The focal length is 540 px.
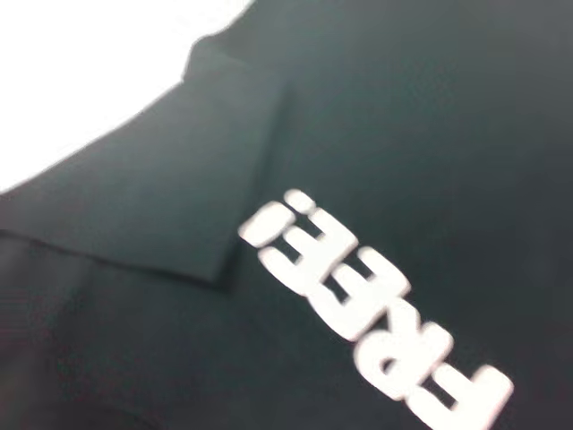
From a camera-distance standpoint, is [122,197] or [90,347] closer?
[90,347]

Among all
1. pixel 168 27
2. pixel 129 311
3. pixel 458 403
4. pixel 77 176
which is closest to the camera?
pixel 458 403

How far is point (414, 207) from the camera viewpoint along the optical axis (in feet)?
1.168

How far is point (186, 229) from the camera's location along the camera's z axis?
1.205 feet

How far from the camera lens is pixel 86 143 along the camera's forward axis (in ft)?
1.397

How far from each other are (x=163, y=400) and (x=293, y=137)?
0.201 meters

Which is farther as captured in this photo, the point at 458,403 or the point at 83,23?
the point at 83,23

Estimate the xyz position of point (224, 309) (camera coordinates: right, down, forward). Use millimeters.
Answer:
(-42, 57, 334)

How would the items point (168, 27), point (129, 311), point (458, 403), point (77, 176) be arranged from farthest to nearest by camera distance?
point (168, 27)
point (77, 176)
point (129, 311)
point (458, 403)

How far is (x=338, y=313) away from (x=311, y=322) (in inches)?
0.68

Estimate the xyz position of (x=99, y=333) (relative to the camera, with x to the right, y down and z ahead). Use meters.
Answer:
(-0.119, 0.072, 0.337)

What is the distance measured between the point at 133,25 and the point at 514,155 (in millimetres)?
347

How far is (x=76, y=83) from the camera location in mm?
465

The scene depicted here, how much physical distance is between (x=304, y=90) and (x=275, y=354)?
0.211 m

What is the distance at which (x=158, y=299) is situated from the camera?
34.4 cm

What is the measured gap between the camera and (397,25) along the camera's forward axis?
0.453 metres

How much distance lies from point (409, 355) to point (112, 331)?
180mm

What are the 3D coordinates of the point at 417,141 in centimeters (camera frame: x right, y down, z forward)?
(8.9, -5.3, 38.5)

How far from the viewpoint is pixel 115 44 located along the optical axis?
48.7cm

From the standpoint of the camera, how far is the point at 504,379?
11.43 inches

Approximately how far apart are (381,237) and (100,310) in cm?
18.4

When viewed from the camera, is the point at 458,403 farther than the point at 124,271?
No

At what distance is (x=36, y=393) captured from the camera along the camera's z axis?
1.055 ft
